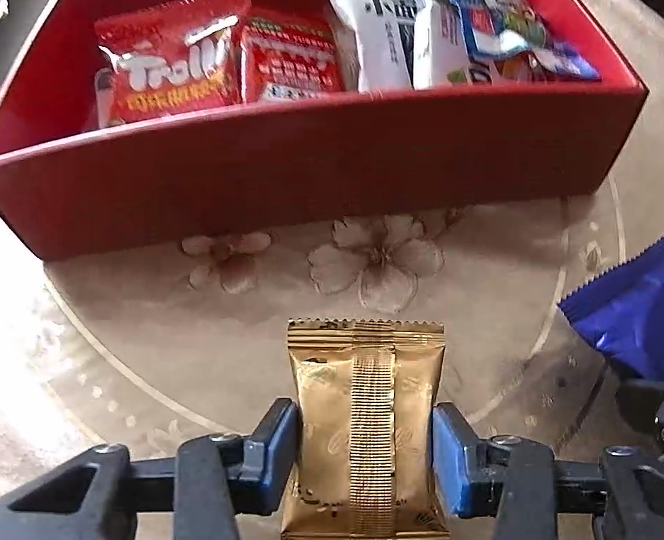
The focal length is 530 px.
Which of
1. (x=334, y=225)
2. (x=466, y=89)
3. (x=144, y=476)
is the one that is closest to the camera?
(x=144, y=476)

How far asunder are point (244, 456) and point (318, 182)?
5.02 inches

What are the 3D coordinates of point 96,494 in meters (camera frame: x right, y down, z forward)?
(-0.039, 0.036, 0.075)

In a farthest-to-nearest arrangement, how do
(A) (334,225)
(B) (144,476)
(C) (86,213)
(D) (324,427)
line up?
1. (A) (334,225)
2. (C) (86,213)
3. (D) (324,427)
4. (B) (144,476)

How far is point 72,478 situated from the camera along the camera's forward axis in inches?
3.23

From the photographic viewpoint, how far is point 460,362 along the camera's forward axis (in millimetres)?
197

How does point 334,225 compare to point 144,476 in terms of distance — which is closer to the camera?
point 144,476

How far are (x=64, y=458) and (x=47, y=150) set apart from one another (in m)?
0.118

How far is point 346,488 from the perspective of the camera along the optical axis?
137 millimetres

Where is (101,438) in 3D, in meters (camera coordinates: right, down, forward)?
(-0.091, 0.065, 0.186)

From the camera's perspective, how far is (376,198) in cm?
22.1

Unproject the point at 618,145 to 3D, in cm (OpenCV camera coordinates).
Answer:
(12.5, -5.6, 20.4)

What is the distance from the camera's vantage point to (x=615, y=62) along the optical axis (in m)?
0.191

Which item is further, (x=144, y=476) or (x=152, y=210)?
(x=152, y=210)

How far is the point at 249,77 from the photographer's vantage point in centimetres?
24.0

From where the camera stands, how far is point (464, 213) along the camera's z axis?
0.761 ft

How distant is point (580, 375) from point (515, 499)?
5.28 inches

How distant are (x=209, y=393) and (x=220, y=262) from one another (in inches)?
2.28

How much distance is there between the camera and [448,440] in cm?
11.5

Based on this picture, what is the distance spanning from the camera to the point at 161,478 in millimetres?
92

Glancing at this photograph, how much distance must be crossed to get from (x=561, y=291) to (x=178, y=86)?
188mm

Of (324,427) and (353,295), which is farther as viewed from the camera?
(353,295)

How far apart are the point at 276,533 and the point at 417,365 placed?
0.258 ft
